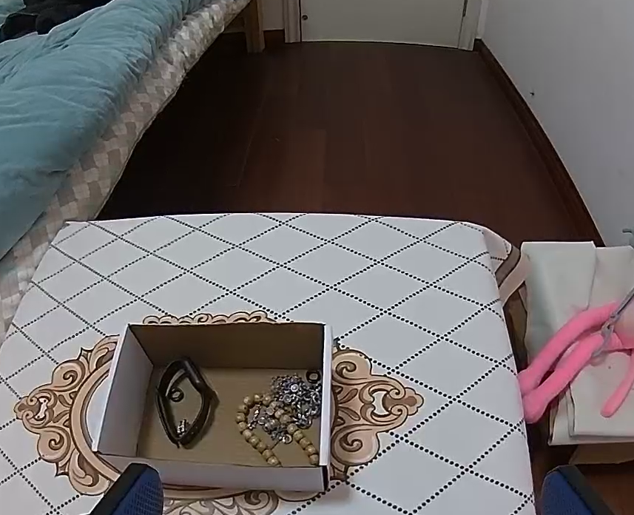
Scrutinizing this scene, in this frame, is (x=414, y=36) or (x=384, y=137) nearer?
(x=384, y=137)

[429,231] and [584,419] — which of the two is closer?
[429,231]

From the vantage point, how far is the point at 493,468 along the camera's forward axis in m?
0.337

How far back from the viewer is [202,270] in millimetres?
502

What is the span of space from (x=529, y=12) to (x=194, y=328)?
170.9 cm

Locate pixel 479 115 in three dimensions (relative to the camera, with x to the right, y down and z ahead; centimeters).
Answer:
(60.6, -56.7, 162.2)

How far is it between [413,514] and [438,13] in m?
2.238

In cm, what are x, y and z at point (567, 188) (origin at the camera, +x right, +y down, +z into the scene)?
(74.2, -23.6, 122.0)

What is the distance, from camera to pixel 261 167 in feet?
4.559

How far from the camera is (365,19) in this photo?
2.034 meters

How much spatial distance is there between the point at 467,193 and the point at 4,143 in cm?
117.0

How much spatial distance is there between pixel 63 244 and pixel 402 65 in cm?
176.1

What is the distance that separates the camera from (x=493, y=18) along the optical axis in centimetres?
180.6

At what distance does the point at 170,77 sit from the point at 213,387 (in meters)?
0.824

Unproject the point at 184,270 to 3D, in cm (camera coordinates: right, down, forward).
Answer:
(-15.0, 1.1, 50.3)

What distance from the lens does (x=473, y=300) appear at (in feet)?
1.513

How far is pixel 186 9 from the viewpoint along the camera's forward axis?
109.0 centimetres

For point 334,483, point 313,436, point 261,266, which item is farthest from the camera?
point 261,266

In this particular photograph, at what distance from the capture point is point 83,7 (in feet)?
3.755

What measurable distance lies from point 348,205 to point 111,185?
2.277ft

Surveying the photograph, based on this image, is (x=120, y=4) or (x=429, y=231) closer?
(x=429, y=231)

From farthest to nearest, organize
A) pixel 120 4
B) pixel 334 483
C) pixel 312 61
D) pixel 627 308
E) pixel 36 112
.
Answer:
pixel 312 61 → pixel 120 4 → pixel 627 308 → pixel 36 112 → pixel 334 483

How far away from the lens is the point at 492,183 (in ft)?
4.366
